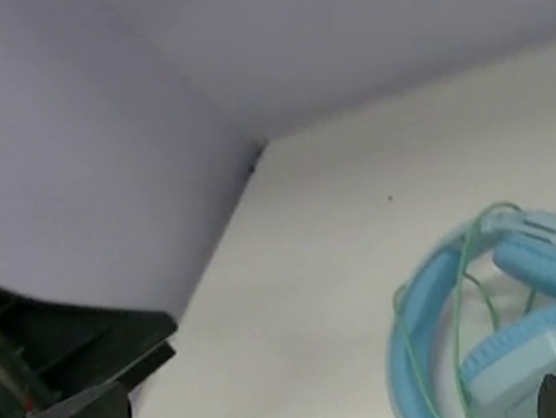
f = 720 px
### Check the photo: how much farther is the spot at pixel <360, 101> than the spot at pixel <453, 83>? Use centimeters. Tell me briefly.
Around 13.0 centimeters deeper.

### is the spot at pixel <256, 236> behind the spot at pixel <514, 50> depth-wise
yes

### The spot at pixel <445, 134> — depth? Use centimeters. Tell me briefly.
About 76.9 centimeters from the camera.

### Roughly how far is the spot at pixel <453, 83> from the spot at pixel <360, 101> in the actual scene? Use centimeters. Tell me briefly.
15.9 centimeters or so.

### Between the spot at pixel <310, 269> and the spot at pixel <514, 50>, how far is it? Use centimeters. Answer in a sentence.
I'd say 32.3 centimeters.

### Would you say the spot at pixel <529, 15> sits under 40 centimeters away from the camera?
no

